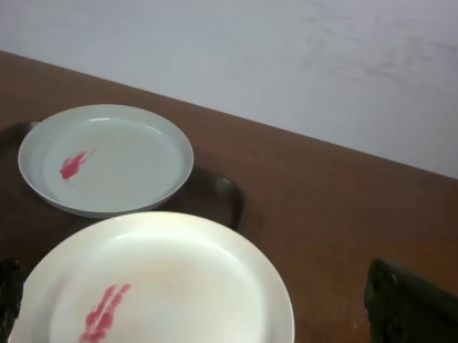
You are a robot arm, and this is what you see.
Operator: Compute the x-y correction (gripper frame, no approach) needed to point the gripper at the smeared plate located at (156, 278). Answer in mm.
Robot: 29 millimetres to the left; 149 millimetres down
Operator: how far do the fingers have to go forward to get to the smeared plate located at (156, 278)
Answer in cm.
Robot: 14.7 centimetres
